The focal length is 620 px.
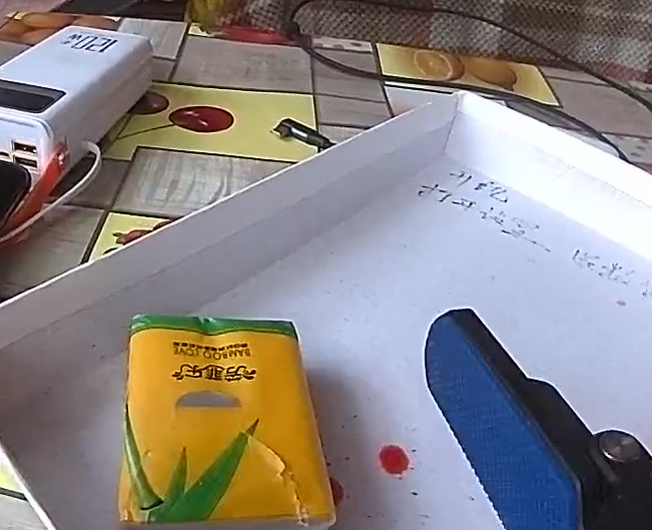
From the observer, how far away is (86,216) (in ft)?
0.894

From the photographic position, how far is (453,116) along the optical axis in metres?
0.347

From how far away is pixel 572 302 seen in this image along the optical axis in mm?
271

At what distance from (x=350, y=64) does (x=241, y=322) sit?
33.7cm

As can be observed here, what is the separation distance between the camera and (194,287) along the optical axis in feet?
0.724

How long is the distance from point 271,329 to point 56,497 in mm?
82

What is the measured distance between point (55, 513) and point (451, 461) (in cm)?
12.1

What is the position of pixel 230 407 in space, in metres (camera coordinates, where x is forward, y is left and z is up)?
(0.162, 0.024, -0.038)

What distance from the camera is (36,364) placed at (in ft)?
0.561

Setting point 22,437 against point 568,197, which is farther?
point 568,197

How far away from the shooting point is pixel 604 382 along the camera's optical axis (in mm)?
234

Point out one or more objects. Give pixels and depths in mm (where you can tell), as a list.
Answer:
- white shallow box (627, 181): 306 mm
- white power bank (47, 97): 275 mm
- yellow tissue pack (217, 428): 155 mm
- black cable (598, 74)

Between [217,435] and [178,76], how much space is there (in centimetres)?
33.2

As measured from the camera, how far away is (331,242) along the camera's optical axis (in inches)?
10.83

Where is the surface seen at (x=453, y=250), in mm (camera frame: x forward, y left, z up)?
(288, -60, 5)

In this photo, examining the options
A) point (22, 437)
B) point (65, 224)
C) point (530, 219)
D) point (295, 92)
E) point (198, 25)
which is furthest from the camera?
point (198, 25)

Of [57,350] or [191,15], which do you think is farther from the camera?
[191,15]

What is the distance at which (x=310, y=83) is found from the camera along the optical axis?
44.1cm
